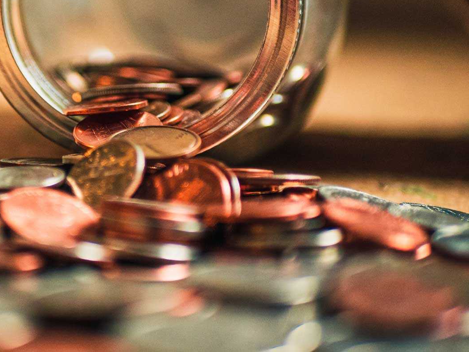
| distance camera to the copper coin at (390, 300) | 0.154 m |
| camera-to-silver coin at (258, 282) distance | 0.161 m |
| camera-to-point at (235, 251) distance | 0.175 m |
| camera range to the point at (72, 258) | 0.164 m |
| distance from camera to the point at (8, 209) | 0.176 m |
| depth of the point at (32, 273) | 0.164 m |
